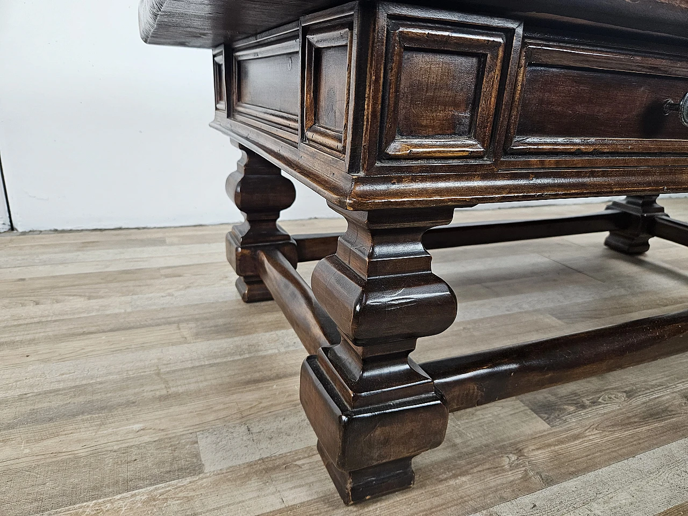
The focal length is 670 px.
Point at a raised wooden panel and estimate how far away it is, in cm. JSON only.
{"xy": [440, 90], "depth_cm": 57.4}
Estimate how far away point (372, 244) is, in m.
0.633
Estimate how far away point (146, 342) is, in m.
1.019
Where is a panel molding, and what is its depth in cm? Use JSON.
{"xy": [321, 76], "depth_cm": 64.7}
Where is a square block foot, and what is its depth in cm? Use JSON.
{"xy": [370, 479], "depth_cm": 71.3}
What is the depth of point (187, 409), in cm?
85.2
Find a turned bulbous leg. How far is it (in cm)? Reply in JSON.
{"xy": [377, 351], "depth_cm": 67.1}
